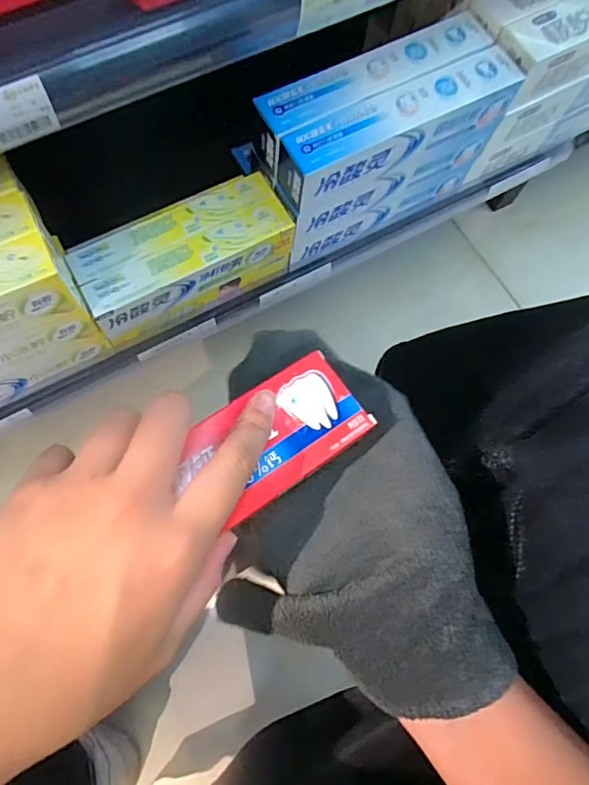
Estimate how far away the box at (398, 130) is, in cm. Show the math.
Edge pixels: (273, 186), (523, 80)
True span ≈ 24.1 cm
Span in pixels = √((523 − 273)² + (186 − 80)²) = 272 px
Focal length ≈ 510 px
Distance from the camera = focal length × true span / span in pixels = 510 × 24.1 / 272 = 45.2 cm
